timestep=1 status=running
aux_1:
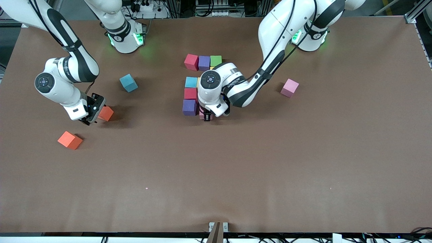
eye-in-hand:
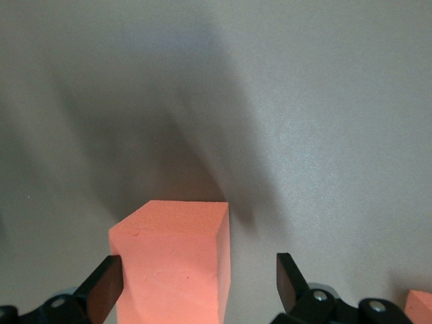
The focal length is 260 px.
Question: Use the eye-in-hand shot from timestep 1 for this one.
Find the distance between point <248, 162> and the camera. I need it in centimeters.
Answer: 18.4 cm

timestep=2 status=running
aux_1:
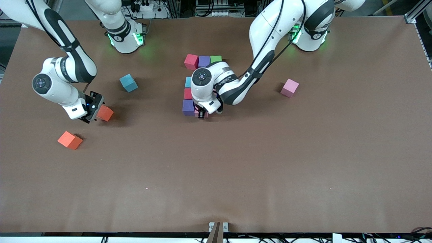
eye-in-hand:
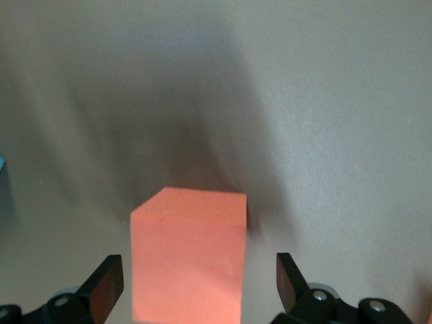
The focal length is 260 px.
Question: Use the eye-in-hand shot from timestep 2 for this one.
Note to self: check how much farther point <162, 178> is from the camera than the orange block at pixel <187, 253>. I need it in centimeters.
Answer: 6.0 cm

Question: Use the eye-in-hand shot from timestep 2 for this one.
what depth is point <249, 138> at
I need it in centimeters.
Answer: 17.7 cm

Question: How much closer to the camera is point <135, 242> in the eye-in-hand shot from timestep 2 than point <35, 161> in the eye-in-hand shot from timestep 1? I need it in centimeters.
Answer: 6.6 cm

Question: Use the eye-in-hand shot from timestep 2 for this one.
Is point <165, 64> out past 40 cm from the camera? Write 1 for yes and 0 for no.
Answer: 0

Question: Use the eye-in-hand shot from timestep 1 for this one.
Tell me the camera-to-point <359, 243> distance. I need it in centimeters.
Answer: 18.7 cm

